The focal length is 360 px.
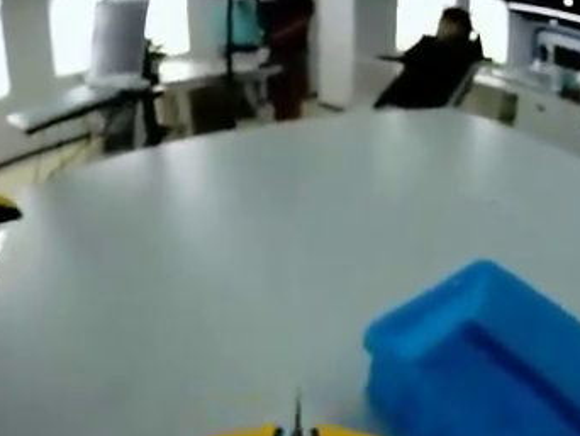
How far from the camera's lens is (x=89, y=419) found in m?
0.172

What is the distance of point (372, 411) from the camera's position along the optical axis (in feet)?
0.608

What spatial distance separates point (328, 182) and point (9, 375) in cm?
42.1

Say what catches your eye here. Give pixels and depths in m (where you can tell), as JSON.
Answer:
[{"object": "container", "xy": [509, 401], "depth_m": 0.177}, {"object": "tweezers", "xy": [299, 414]}]

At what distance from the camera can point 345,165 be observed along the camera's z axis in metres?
0.536

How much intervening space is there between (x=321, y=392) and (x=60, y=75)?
4.390 m

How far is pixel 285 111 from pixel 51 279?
2.387 meters

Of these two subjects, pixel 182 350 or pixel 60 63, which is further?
pixel 60 63

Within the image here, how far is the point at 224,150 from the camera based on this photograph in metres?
0.609

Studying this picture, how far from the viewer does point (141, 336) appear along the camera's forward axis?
0.238 meters

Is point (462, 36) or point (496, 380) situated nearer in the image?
point (496, 380)

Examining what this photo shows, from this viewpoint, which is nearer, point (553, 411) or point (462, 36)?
point (553, 411)

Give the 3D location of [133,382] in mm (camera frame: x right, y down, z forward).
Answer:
(-103, 105, 201)

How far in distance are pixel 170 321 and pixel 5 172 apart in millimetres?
4311

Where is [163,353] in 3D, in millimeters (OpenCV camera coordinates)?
(-88, 92, 224)

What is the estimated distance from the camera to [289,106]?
249.6 centimetres

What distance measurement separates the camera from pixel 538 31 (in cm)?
437.0

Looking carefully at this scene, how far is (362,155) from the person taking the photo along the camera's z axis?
57.7 cm
